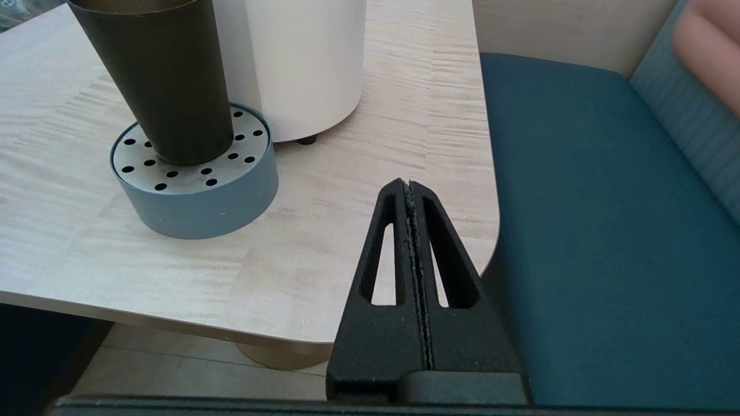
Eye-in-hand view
Tell me the distance from the viewpoint to point (130,99). Use cm. No need to be exact. Answer: 24 cm
What's the z-distance of point (532,295) from the camera? Use cm. No need to be exact. Answer: 59 cm
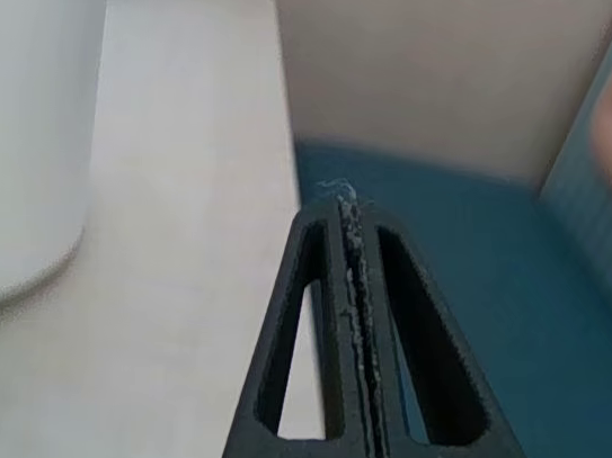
Tell me the distance from the viewpoint to point (329,154). Use cm. No need to be exact. Answer: 134 cm
What's the z-distance of point (387,38) from the camera? Use cm. No need to be exact. Answer: 130 cm
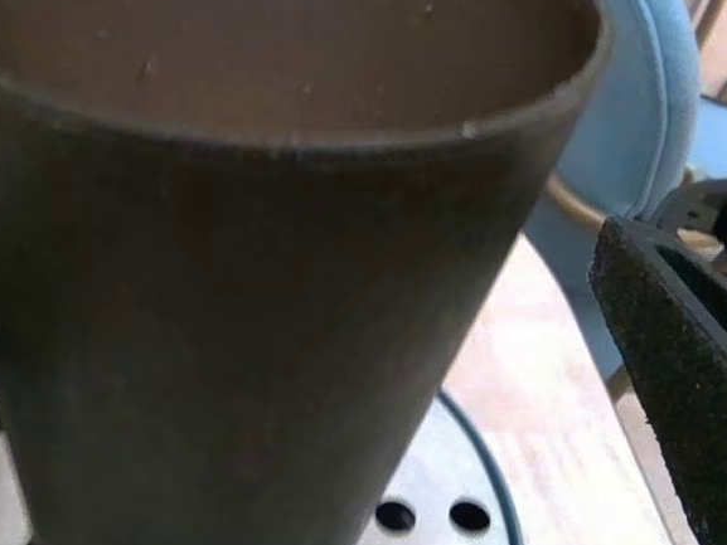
Tell me the distance from the viewpoint to point (87,241). Use cm. No need to be exact. Answer: 7 cm
What's the z-distance of point (192,351) from the camera? Use cm. No need to be exact. Answer: 8 cm
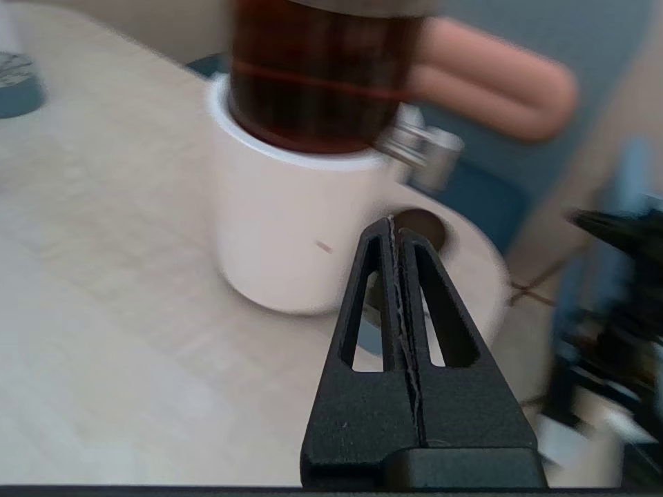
Tell me the distance from the viewpoint to point (657,50). Use cm. No need to be exact. Answer: 101 cm
What's the z-distance of point (145,65) from the camera? Use cm. No need to be exact. Answer: 93 cm
